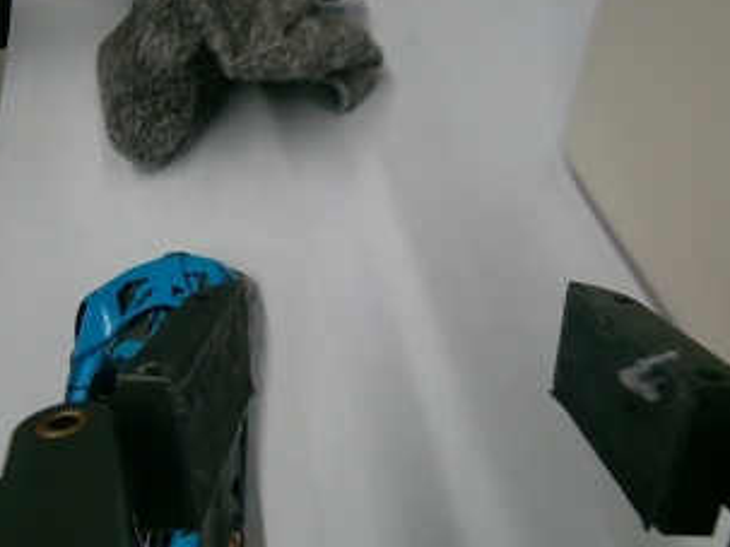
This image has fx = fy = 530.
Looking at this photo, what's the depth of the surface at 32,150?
11.5 inches
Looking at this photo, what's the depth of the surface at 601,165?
8.8 inches
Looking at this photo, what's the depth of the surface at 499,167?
10.2 inches
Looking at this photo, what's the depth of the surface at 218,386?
3.1 inches
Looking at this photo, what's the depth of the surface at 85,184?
10.9 inches
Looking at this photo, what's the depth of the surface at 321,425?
8.0 inches
